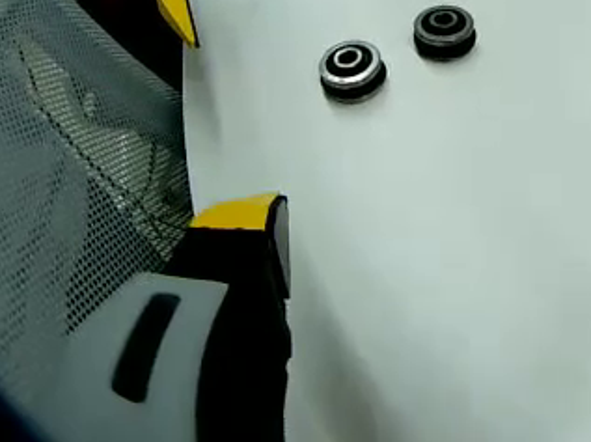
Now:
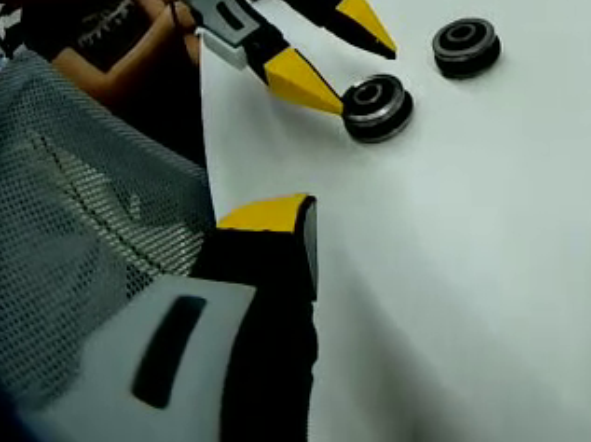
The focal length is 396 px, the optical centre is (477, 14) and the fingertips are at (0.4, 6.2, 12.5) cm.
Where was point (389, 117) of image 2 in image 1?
[364, 84]
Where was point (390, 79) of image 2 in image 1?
[369, 47]
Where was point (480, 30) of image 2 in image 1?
[460, 21]
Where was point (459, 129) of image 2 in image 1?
[429, 109]
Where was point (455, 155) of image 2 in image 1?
[418, 133]
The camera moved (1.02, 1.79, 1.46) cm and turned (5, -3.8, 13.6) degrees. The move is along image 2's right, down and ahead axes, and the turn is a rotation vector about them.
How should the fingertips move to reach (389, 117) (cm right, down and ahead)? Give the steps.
Same point in image 1: (364, 84)
Lens distortion: small
Corrected for the turn = (364, 84) rotated by (-5, 3.8, -13.6) degrees = (413, 141)
Disparity in x = 413 − 389 = 24 px
Pixels from centre = 413 − 477 = -64 px
Depth = (focal length × move right − pixels from centre × move ahead) / disparity = (396 × 1.02 − (-64) × 1.46) / 24 = (403.92 − (-93.44)) / 24 = 497.36 / 24 = 20.7 cm
Right of the camera ≈ -4.8 cm
Down from the camera ≈ 5.6 cm
From the fingertips = (right, down, depth) − fingertips = (-4.8, 5.6, 20.7) − (0.4, 6.2, 12.5) = (-5.2, -0.6, 8.2) cm
Between the fingers? no
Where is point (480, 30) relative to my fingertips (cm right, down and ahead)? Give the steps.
Same point in image 1: (460, 21)
Lens distortion: small
Corrected for the turn = (460, 21) rotated by (-5, 3.8, -13.6) degrees = (492, 56)
Disparity in y = 56 − 30 = 26 px
Pixels from centre = 56 − 14 = 42 px
Depth = (focal length × move down − pixels from centre × move ahead) / disparity = (396 × 1.79 − 42 × 1.46) / 26 = (708.84 − 61.32) / 26 = 647.52 / 26 = 24.9 cm
Right of the camera = (x − centre x) × depth / focal length = (480 − 477) × 24.9 / 396 = 0.2 cm
Down from the camera = (y − centre y) × depth / focal length = (30 − 14) × 24.9 / 396 = 1.0 cm
From the fingertips = (right, down, depth) − fingertips = (0.2, 1.0, 24.9) − (0.4, 6.2, 12.5) = (-0.2, -5.2, 12.4) cm
Between the fingers? no
